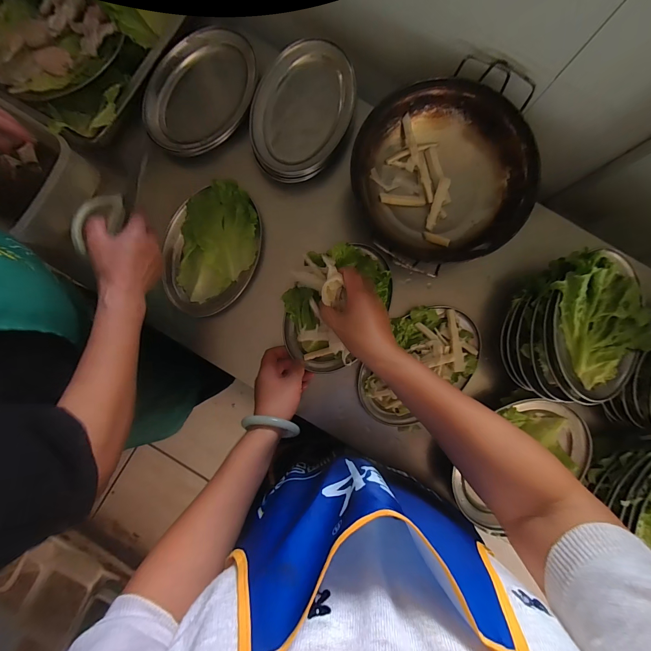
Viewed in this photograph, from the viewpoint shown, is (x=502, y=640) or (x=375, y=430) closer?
(x=502, y=640)

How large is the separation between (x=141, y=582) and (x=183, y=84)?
657 millimetres

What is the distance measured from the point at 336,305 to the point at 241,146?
12.51 inches

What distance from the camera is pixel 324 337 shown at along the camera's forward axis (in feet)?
1.47

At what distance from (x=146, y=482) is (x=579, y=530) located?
1444 millimetres

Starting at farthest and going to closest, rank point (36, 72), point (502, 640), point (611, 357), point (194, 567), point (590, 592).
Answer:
1. point (36, 72)
2. point (611, 357)
3. point (194, 567)
4. point (590, 592)
5. point (502, 640)

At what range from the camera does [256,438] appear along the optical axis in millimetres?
380

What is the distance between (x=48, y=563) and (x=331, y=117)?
61.13 inches

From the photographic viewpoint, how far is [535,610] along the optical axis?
0.685ft

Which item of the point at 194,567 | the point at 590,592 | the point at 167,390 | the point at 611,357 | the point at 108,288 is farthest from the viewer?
the point at 167,390

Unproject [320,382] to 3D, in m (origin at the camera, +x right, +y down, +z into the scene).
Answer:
(-0.009, 0.094, 0.517)

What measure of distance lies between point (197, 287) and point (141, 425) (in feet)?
1.13

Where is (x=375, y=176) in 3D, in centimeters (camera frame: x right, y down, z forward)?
(7.6, -22.9, 48.2)

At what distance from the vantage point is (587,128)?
0.43 m

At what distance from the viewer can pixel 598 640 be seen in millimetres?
197

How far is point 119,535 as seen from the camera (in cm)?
119.7

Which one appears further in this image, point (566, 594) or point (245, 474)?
point (245, 474)

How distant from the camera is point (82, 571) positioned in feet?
3.46

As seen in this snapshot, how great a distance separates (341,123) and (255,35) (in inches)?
8.31

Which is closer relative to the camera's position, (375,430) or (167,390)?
(375,430)

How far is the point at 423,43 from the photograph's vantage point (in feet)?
1.56

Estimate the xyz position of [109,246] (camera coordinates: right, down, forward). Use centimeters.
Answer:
(-26.0, -9.5, 37.7)

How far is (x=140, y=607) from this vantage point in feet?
0.91
